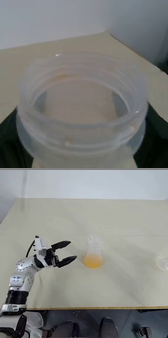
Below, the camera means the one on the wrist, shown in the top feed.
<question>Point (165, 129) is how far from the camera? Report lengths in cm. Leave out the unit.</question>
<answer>7.0</answer>
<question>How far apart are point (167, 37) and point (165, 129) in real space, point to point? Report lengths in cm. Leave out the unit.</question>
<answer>94.2</answer>
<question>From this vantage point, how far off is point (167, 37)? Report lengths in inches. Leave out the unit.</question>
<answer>33.2</answer>
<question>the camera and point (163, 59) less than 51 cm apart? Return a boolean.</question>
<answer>false</answer>
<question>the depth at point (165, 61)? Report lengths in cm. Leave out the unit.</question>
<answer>92.6</answer>
